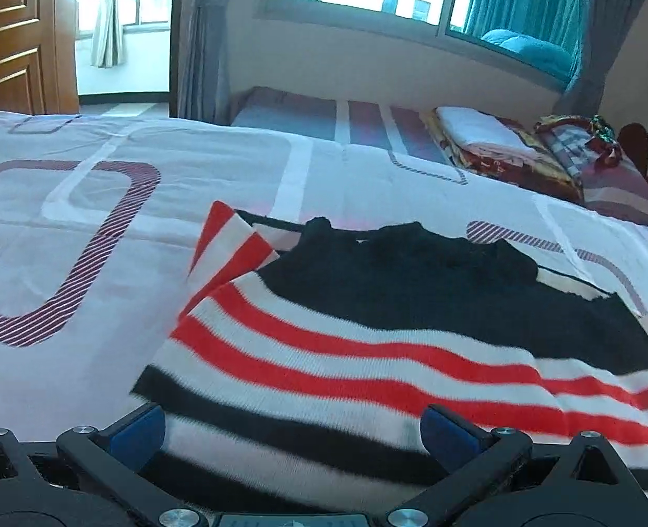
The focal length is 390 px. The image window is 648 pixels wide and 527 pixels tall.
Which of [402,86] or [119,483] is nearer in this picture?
[119,483]

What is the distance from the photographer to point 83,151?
39.7 cm

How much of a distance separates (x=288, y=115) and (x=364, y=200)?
123.0 centimetres

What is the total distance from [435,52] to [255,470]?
1.97 m

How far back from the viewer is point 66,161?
0.37 metres

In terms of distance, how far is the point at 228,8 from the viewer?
1503 mm

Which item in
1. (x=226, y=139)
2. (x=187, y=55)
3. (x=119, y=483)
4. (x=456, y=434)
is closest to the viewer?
(x=119, y=483)

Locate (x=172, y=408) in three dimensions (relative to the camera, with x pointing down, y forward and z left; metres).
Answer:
(0.064, 0.157, 0.068)

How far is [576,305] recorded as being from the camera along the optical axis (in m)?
0.30

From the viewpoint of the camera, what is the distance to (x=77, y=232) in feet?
0.93

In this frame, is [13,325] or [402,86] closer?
[13,325]

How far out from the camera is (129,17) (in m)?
2.65

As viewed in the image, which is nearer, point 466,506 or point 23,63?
point 466,506

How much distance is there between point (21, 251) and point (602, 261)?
63.3 cm

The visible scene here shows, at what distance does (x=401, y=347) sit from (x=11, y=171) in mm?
460

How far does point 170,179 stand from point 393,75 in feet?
5.49

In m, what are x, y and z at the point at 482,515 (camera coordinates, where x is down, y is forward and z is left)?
(0.044, 0.055, -0.030)

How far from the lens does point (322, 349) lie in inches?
8.17

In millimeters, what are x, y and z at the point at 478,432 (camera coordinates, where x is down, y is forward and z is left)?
(47, 99, -46)

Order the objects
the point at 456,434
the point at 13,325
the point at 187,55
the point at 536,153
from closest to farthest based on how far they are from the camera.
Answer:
the point at 456,434, the point at 13,325, the point at 536,153, the point at 187,55

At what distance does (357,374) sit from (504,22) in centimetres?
345.1

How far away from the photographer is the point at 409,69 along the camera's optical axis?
1.71 metres

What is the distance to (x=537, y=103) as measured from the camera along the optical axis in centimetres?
173.4
